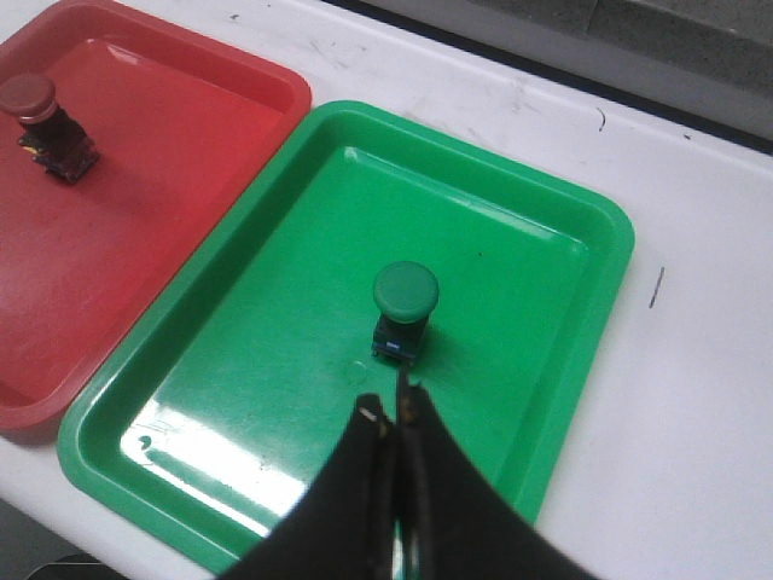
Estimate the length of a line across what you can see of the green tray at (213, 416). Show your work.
Physical size: about 25.6 cm
Opposite edges: (166, 289), (561, 442)
Size in pixels = sqrt((561 - 166)^2 + (442 - 289)^2) = 424 px
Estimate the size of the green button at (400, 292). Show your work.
Physical size: about 3.7 cm
Opposite edges: (373, 292), (439, 292)
Size in pixels = 439 - 373 = 66 px
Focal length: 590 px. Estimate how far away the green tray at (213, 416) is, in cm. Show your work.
Depth = focal length * physical size / size in pixels = 590 * 25.6 / 424 = 35.6 cm
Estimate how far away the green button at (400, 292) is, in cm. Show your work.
Depth = focal length * physical size / size in pixels = 590 * 3.7 / 66 = 33.1 cm
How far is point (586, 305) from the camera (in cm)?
38.8
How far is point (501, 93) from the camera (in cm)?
52.6
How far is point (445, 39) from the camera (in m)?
0.56
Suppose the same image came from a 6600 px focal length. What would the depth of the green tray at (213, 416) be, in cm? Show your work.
Depth = focal length * physical size / size in pixels = 6600 * 25.6 / 424 = 398.5 cm
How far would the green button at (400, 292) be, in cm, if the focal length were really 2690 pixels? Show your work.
Depth = focal length * physical size / size in pixels = 2690 * 3.7 / 66 = 150.8 cm
